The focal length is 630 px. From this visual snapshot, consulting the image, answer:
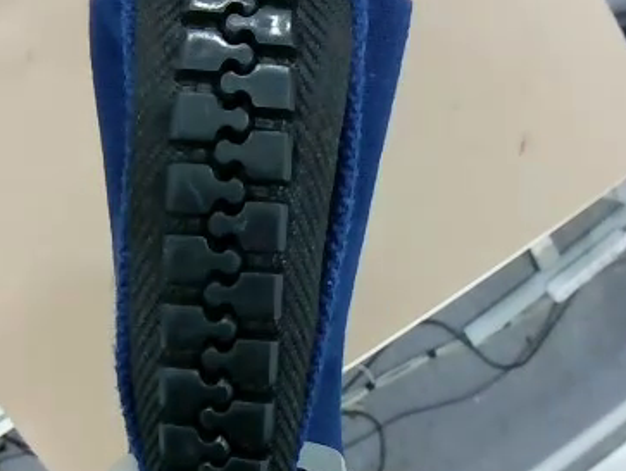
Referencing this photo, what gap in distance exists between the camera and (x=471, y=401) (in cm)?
131.5

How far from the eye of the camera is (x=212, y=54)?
0.213 feet

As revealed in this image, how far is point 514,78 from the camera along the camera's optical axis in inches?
18.17

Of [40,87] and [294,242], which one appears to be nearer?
[294,242]

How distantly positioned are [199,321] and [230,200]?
1.4 cm

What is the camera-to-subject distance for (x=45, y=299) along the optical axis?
43.4 cm

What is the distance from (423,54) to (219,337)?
0.43 m

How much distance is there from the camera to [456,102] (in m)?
0.46

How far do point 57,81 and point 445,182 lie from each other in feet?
0.98

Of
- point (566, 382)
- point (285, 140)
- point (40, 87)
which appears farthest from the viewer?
point (566, 382)

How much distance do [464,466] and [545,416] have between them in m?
0.21

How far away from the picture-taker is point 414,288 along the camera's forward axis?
0.47 meters

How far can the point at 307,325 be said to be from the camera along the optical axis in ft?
0.24

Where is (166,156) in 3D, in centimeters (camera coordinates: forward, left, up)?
(6.8, 1.6, 0.9)

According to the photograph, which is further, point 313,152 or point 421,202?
point 421,202

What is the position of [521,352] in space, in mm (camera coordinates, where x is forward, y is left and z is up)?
(1301, -455, -250)

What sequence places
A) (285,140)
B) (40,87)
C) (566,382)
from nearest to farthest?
(285,140) → (40,87) → (566,382)

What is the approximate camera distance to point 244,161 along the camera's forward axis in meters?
0.07

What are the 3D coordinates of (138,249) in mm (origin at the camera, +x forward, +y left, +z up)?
(70, 20, -1)

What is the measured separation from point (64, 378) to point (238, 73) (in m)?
0.43

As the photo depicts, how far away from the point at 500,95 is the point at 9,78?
372mm

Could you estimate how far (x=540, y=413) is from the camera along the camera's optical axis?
1.31m

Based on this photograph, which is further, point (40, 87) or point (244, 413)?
point (40, 87)
